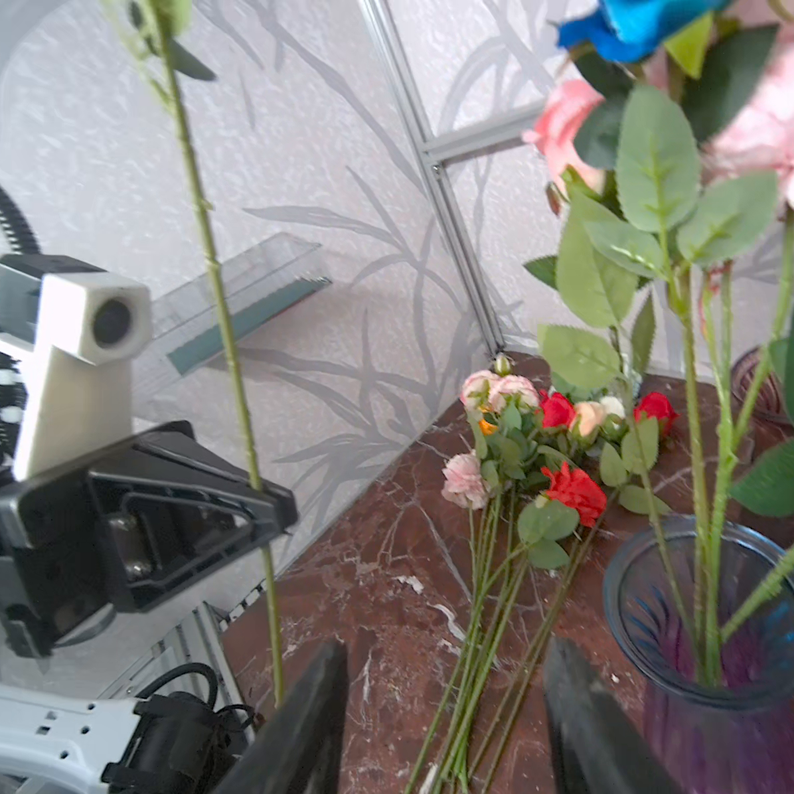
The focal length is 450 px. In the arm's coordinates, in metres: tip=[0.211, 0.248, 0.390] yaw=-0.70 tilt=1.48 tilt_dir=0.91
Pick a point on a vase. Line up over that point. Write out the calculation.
Vase: pixel (725, 739)
Going straight down, the gripper lands: below the image
Gap right in the image ≈ 0.074 m
Gap up in the image ≈ 0.062 m
Image right, in the arm's axes = (cos(yaw), sin(yaw)) = (cos(-0.70), sin(-0.70)) = (0.765, -0.644)
Image up, in the arm's axes = (-sin(yaw), cos(yaw)) = (0.644, 0.765)
Move = gap right × image right + gap up × image up = 0.074 × (0.765, -0.644) + 0.062 × (0.644, 0.765) = (0.097, 0.000) m
New position = tip + move = (0.211, 0.248) + (0.097, 0.000) = (0.308, 0.248) m
Length of the move = √(0.097² + 0.000²) = 0.097 m
Lined up already (within 0.02 m)? 0.097 ≥ 0.02, so no
